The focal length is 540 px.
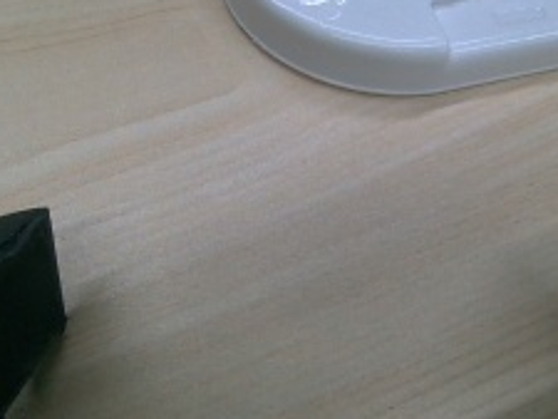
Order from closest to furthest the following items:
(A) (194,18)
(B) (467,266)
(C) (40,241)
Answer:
(C) (40,241)
(B) (467,266)
(A) (194,18)

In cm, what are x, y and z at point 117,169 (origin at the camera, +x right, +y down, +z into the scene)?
(-3.4, -0.8, 11.2)

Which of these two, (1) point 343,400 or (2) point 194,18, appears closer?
(1) point 343,400

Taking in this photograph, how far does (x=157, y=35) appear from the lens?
0.13 m

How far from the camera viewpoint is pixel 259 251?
0.341ft

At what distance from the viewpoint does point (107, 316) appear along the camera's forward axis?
0.10m

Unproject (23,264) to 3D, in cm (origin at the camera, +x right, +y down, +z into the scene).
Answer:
(-3.6, 0.8, 7.5)

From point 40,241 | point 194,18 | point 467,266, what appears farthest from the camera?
point 194,18

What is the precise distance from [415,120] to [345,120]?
15 mm

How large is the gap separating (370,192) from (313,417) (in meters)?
0.04

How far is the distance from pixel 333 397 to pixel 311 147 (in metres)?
0.05

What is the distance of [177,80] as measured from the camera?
0.400ft

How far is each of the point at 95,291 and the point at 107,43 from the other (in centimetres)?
6.1

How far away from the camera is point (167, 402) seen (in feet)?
0.30

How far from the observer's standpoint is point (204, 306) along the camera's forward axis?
9.9 centimetres

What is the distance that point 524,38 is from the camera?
4.53 inches

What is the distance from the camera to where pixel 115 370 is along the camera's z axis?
94mm

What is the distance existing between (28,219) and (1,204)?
0.113ft

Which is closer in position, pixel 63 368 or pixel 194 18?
pixel 63 368

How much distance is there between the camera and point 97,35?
0.419ft

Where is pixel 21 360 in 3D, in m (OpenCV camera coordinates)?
(-0.036, 0.021, 0.075)

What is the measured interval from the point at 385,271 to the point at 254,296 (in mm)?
25

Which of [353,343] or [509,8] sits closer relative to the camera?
[353,343]
